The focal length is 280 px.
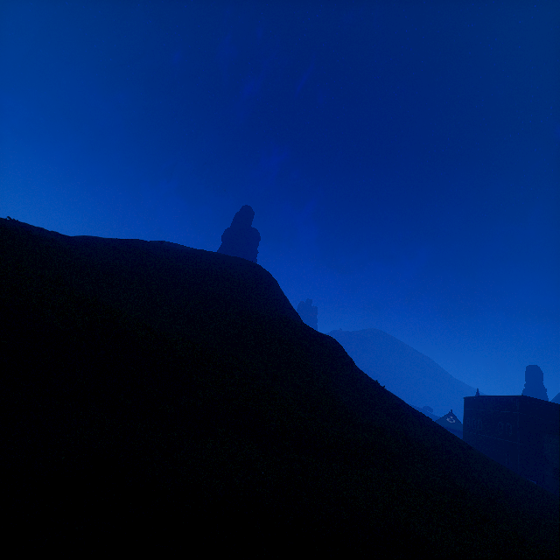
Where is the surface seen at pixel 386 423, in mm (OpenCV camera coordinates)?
(9362, 12675, 24656)

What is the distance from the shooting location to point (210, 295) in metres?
30.5

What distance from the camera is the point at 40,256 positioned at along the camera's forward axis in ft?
59.7

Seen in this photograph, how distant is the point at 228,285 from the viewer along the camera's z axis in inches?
1463

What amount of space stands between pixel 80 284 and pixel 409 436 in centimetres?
2876

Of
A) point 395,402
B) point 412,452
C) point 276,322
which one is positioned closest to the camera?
point 412,452

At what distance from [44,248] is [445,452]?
3709cm

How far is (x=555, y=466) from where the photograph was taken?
34.9 meters

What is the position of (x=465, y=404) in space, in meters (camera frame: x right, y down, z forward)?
(36.21, 24.39, 54.78)

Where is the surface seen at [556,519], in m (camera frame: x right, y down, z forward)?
(18.78, 16.23, 18.98)

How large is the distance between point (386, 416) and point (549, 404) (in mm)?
30688

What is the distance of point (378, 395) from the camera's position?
103 feet

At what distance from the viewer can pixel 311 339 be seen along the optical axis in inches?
1164

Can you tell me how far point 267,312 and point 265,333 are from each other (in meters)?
10.4

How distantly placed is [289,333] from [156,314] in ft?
40.0

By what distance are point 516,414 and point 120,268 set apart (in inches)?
2175

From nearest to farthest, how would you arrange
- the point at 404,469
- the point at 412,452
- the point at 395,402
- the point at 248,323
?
the point at 404,469 < the point at 412,452 < the point at 248,323 < the point at 395,402

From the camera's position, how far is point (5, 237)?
56.1 feet

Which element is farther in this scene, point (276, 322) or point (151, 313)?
point (276, 322)

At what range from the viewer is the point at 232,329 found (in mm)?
24422

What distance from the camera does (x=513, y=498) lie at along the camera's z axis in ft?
71.8

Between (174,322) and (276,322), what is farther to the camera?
(276,322)

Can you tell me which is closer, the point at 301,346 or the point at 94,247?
the point at 301,346
